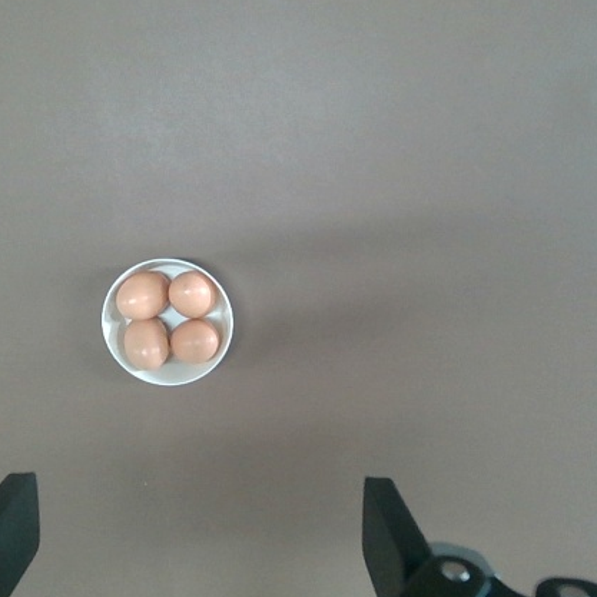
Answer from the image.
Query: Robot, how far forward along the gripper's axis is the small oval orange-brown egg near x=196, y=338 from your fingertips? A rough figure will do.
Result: Around 34 cm.
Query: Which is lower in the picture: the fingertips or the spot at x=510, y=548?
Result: The spot at x=510, y=548.
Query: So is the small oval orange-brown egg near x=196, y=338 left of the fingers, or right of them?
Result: Left.
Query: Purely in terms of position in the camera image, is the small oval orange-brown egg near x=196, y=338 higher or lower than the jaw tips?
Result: Higher.
